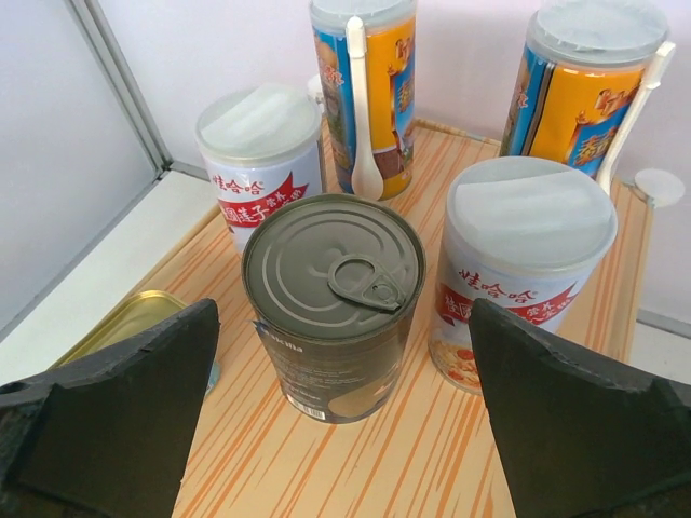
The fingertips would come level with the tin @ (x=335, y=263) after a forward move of 26 millimeters.
